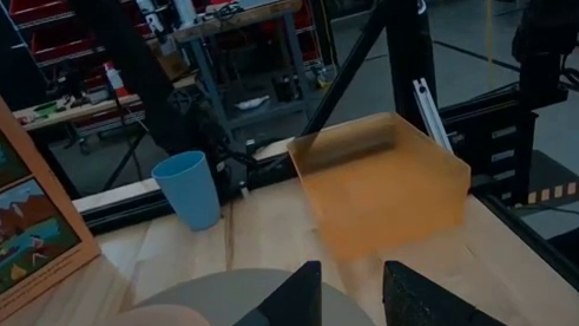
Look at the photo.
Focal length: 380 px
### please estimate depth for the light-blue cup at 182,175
53.4 cm

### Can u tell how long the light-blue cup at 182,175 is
11.9 cm

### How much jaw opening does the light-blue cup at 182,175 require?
6.8 cm

